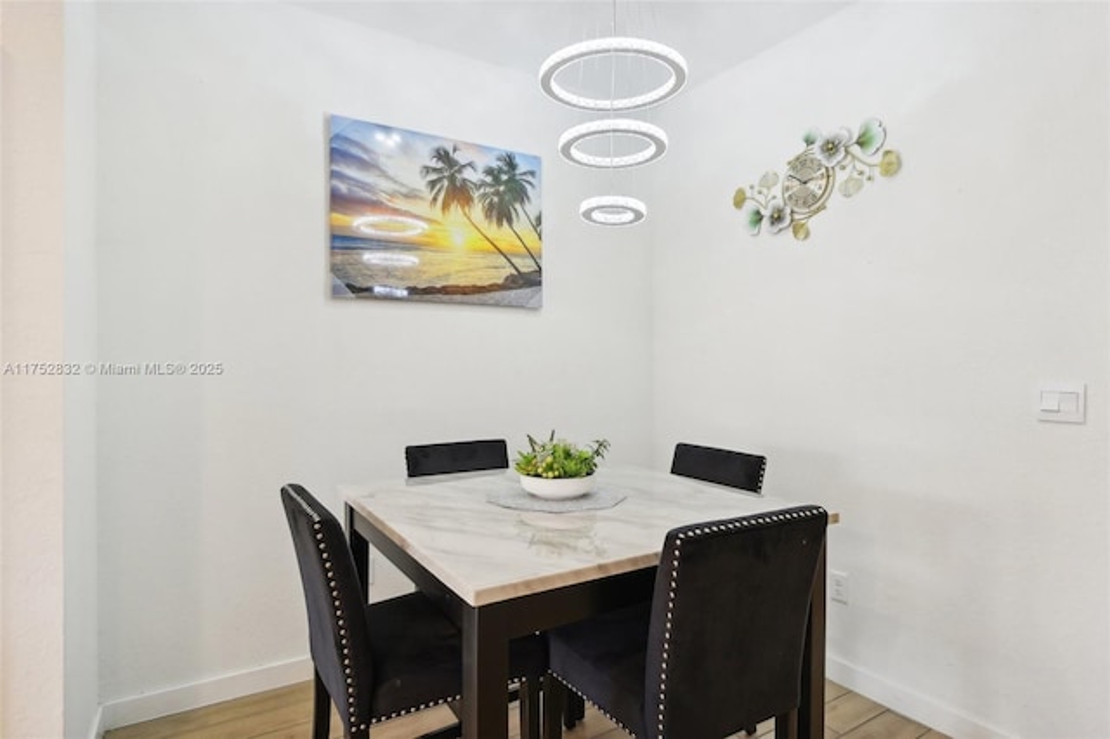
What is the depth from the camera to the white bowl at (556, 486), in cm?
177.8
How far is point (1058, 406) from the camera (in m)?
1.819
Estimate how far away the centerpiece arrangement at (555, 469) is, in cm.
180.1
